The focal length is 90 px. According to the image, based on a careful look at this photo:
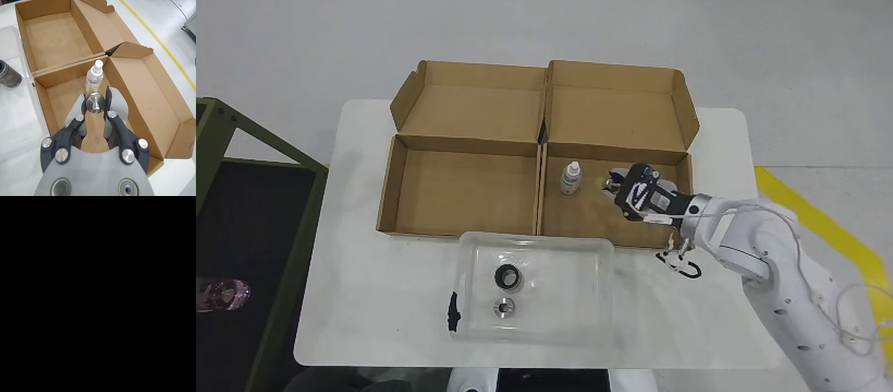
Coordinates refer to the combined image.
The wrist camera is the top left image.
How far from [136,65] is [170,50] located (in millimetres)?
1712

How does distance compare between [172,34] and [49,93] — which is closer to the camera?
[49,93]

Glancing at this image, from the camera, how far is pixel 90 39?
31.3cm

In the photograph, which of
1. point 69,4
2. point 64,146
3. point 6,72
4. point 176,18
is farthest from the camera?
point 176,18

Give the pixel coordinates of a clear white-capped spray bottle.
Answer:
(94, 76)

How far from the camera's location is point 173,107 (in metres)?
0.34

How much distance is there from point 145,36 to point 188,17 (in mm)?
2615

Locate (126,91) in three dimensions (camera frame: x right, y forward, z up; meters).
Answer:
(0.081, 0.257, 0.020)

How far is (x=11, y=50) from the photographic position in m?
0.26

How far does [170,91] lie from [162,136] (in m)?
0.21

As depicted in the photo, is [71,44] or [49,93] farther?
[71,44]

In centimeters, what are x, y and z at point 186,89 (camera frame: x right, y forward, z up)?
(132.7, 123.4, 12.1)

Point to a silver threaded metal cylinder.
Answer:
[95, 104]

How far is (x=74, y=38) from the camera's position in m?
0.34

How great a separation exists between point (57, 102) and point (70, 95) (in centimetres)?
4.4

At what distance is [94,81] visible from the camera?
0.20 meters

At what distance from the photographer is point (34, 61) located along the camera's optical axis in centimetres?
28.7

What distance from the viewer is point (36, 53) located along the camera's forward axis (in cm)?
29.8

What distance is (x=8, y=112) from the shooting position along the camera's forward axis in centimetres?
24.3
